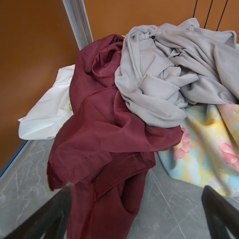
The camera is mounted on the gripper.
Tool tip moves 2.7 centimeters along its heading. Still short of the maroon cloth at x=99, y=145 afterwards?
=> Yep
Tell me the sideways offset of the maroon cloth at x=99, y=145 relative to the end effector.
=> 4.1 centimeters to the left
